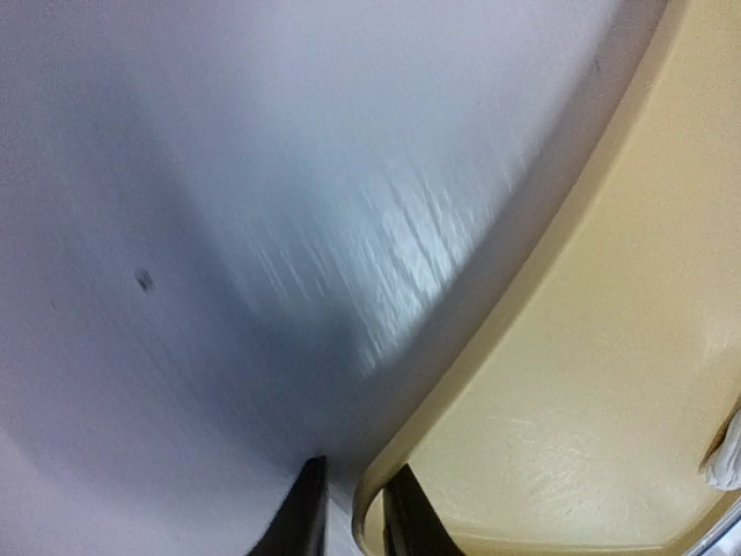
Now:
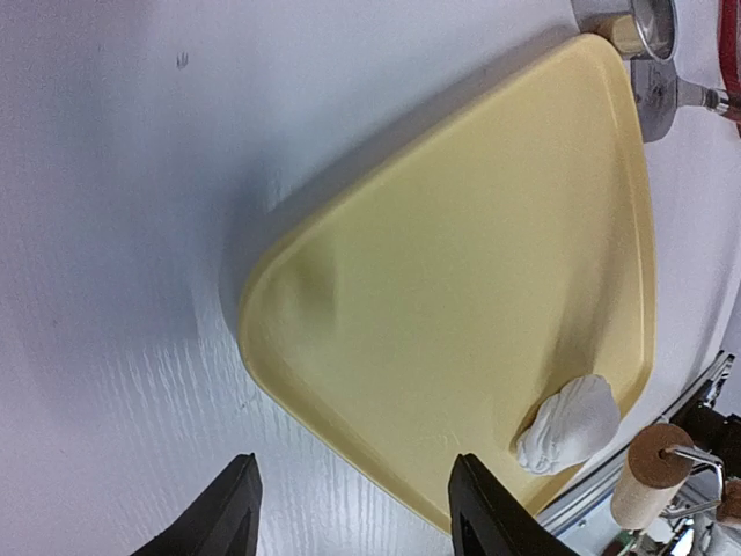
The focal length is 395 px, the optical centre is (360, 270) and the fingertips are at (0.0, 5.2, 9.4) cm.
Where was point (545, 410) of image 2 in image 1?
[734, 434]
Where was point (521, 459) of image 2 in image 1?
[711, 481]
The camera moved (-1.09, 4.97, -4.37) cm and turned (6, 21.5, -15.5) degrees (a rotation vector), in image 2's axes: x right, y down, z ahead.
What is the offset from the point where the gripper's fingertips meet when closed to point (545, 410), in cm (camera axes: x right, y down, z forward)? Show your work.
Same point in image 1: (734, 434)
Lens distortion: too large to triangulate
Estimated depth ~ 21.5 cm
Right of the camera ~ 11.4 cm
Down from the camera ~ 8.6 cm
From the fingertips = (right, down, depth) - fingertips = (11.4, 8.6, 21.5) - (0.0, 5.2, 9.4) = (11.4, 3.4, 12.1) cm
Between the fingers? no
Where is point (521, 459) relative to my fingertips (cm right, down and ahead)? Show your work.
Same point in image 1: (711, 481)
Lens distortion: too large to triangulate
Estimated depth ~ 21.9 cm
Right of the camera ~ 10.3 cm
Down from the camera ~ 12.1 cm
From the fingertips = (right, down, depth) - fingertips = (10.3, 12.1, 21.9) - (0.0, 5.2, 9.4) = (10.3, 6.9, 12.5) cm
Between the fingers? no
